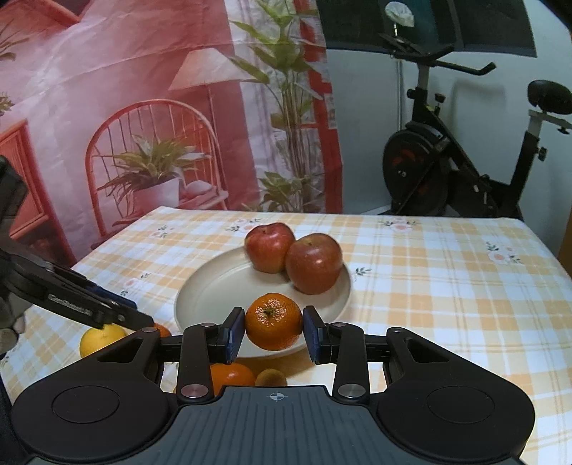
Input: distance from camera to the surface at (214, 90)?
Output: ~26.9 in.
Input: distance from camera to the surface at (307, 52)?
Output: ~30.2 in.
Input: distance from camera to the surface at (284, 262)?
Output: ~12.4 in.
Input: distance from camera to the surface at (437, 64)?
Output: ~32.9 in.
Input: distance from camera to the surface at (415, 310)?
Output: ~9.6 in.
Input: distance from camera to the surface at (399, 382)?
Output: ~2.2 in.
